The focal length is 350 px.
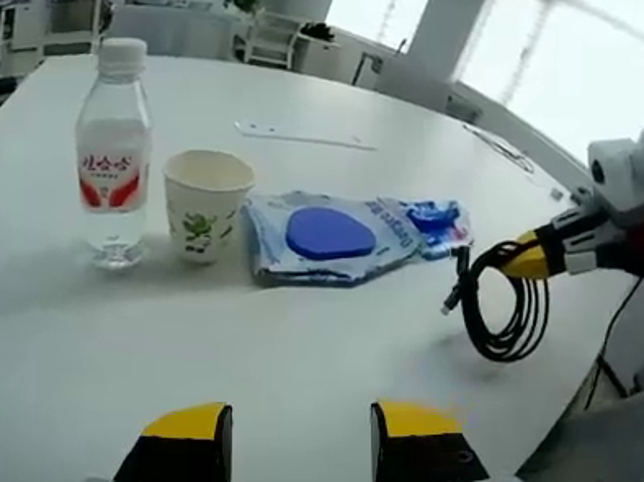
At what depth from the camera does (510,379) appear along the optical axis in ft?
0.98

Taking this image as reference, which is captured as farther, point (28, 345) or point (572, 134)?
point (572, 134)

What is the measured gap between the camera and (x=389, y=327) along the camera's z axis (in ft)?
1.00

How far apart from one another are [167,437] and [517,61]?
312.1 cm

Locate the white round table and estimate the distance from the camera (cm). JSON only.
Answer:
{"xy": [15, 357], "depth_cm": 15.3}

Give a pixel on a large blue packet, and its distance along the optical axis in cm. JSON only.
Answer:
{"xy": [334, 234], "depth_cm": 36.9}

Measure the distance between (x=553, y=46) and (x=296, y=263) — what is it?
2.93m

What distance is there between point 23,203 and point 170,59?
781 millimetres

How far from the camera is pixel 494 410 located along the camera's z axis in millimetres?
263

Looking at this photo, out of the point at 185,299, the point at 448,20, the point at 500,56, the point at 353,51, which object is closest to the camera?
the point at 185,299

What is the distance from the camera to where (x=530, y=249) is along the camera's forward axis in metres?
0.28

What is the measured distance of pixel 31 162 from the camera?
0.30 m

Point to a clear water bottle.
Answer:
(113, 152)

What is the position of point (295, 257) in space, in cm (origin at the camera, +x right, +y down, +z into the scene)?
(-2.5, 1.5, 32.4)

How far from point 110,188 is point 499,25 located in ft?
10.62

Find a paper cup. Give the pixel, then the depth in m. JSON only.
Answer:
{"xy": [206, 205], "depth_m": 0.243}

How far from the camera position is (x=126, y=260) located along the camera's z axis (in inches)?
9.76

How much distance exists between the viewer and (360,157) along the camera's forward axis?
0.62m

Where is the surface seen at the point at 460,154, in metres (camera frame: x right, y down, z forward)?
(0.425, -0.268, 0.980)

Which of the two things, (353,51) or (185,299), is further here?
(353,51)

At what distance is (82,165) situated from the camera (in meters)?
0.18
